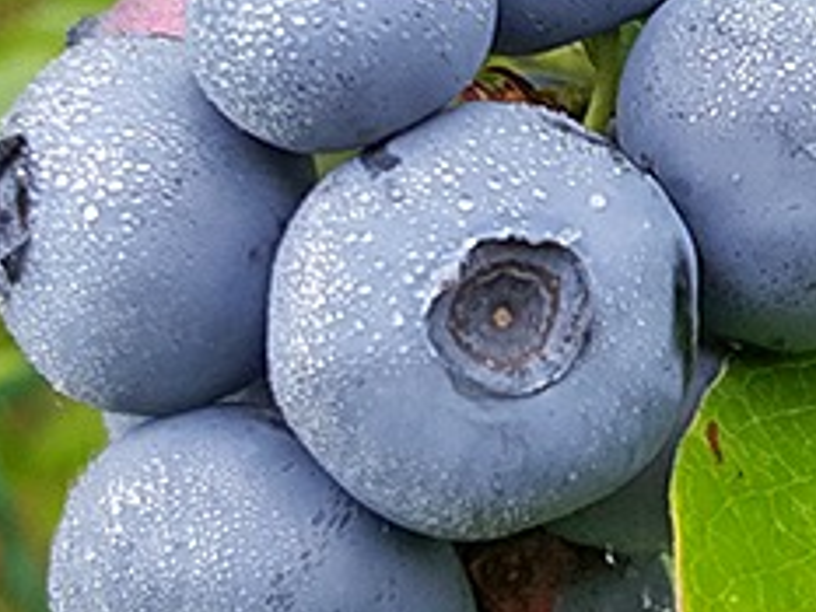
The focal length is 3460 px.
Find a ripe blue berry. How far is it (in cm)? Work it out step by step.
Position in the image: (485, 319)
Edges: (327, 466), (639, 173)
Span in pixels = sqrt((639 - 327)^2 + (466 - 173)^2) = 428 px
Real span ≈ 1.6 cm
Depth = focal length * real span / span in pixels = 3460 * 1.6 / 428 = 12.9 cm
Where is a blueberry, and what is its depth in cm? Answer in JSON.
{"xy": [257, 606], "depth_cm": 13.2}
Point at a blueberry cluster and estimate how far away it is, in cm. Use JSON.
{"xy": [425, 271], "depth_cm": 12.5}
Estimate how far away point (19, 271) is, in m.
0.13
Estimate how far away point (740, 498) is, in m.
0.14
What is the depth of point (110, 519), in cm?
13.3
